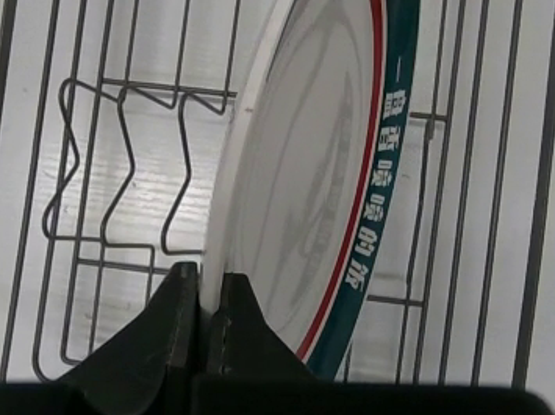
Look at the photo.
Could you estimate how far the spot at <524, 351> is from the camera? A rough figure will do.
0.38 m

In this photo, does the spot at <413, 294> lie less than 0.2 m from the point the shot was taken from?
nope

